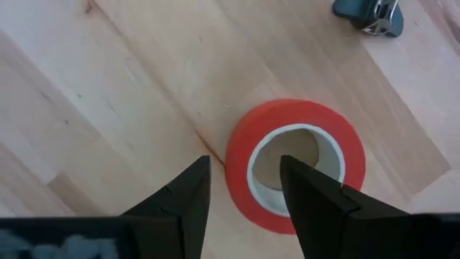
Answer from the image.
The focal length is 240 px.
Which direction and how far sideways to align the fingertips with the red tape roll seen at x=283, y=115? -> right by 0.015 metres
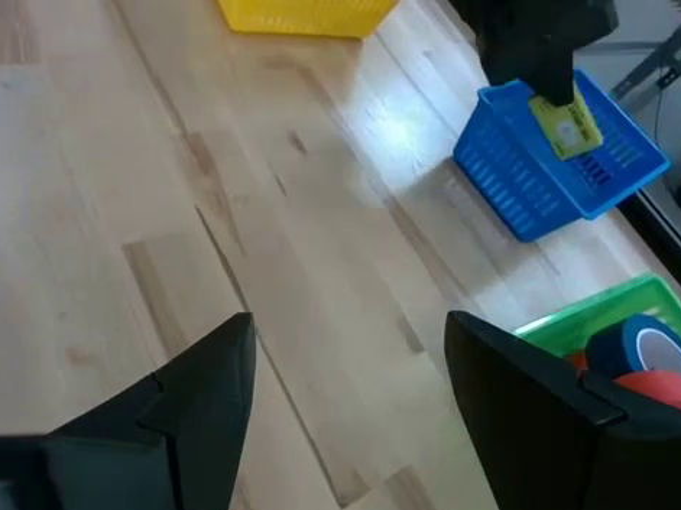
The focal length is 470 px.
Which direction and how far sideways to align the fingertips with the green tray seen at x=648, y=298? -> right by 0.192 metres
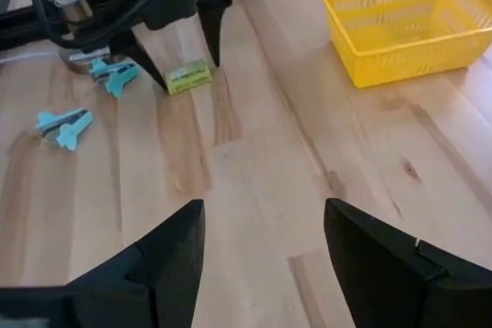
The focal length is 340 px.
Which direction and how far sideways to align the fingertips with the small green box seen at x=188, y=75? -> left by 0.071 metres
